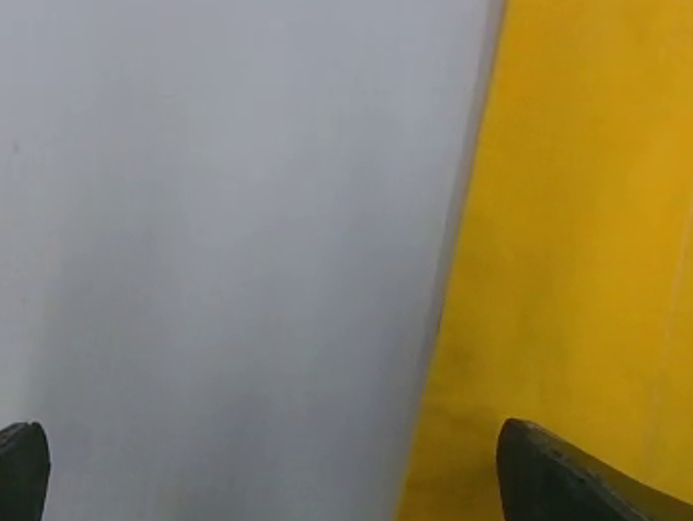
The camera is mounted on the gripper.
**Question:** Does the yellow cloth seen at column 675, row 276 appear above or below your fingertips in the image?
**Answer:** Above.

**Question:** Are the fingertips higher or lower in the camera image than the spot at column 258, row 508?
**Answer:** Higher.

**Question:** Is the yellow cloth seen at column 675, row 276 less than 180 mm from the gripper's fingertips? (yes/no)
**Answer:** Yes.

